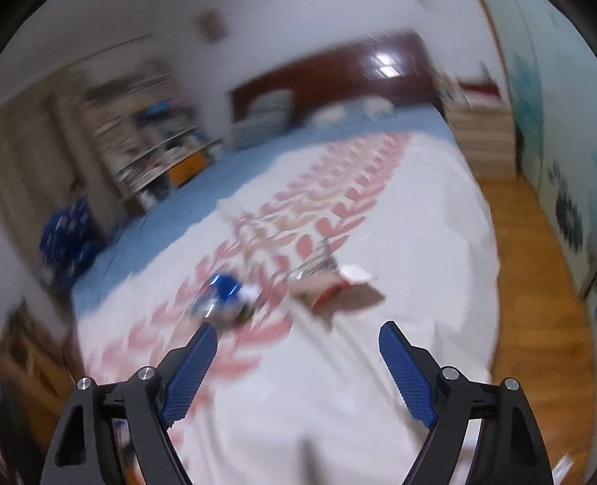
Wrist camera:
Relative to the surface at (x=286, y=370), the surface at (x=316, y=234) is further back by 246 millimetres.
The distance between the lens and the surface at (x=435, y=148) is 609 millimetres.
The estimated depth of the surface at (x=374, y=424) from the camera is 141 millimetres.
